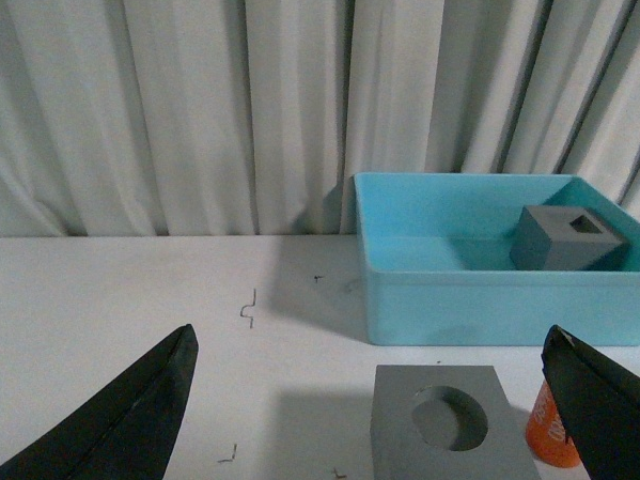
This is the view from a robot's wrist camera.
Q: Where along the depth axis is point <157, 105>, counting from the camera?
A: 0.518 meters
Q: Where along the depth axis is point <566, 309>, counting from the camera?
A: 0.419 meters
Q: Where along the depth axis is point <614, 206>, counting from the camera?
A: 0.503 meters
